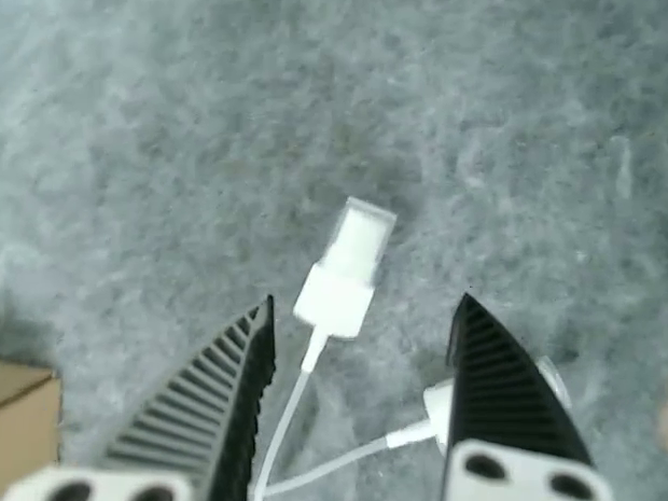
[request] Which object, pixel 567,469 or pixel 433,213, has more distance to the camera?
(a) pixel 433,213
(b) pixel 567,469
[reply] (a) pixel 433,213
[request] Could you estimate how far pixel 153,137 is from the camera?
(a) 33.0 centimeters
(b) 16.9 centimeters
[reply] (b) 16.9 centimeters
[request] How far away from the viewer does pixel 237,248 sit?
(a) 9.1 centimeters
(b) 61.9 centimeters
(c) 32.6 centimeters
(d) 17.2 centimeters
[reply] (d) 17.2 centimeters
